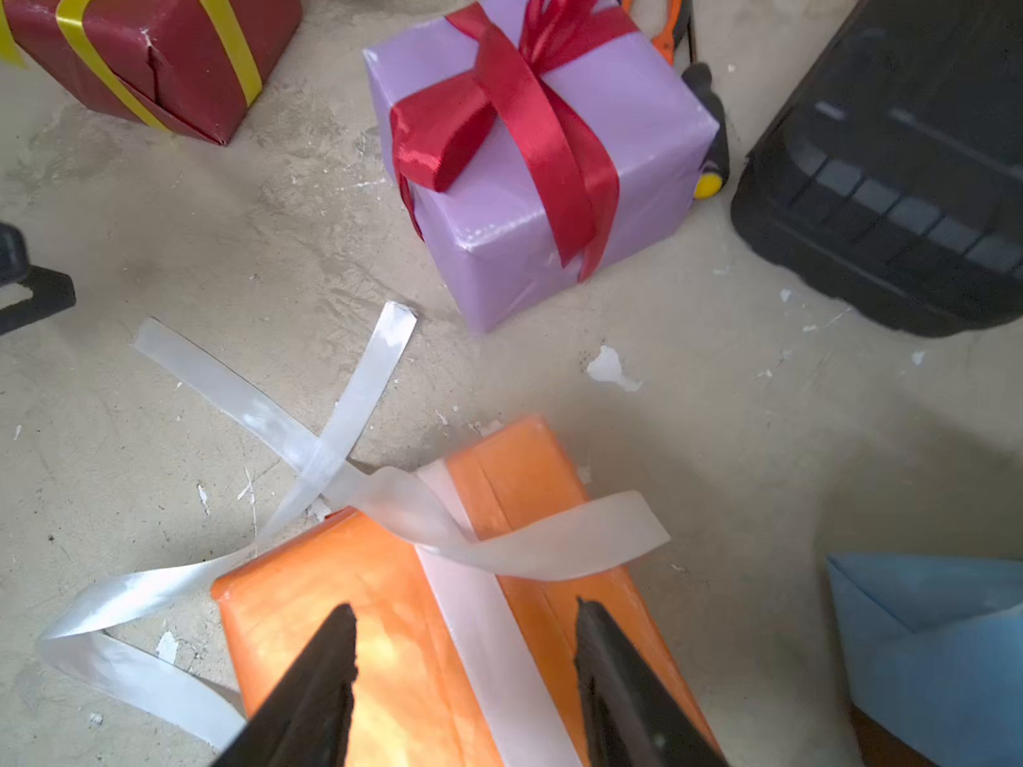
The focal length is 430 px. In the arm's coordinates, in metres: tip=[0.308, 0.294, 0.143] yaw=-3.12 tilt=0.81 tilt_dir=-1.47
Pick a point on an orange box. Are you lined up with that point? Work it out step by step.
Orange box: at (417, 720)
Going straight down, the gripper lands at: (478, 602)
Gap right in the picture ≈ -0.020 m
Gap up in the picture ≈ -0.033 m
Picture right, in the arm's axes = (cos(yaw), sin(yaw)) = (cos(-3.12), sin(-3.12)) = (-1.000, -0.022)
Picture up, in the arm's axes = (-sin(yaw), cos(yaw)) = (0.022, -1.000)
Move = gap right · picture right + gap up · picture up = -0.020 · (-1.000, -0.022) + (-0.033) · (0.022, -1.000) = (0.019, 0.033) m
Target = tip + move = (0.308, 0.294) + (0.019, 0.033) = (0.327, 0.327) m
Length of the move = √(0.019² + 0.033²) = 0.038 m
Lined up (within 0.02 m)? 0.038 ≥ 0.02, so no
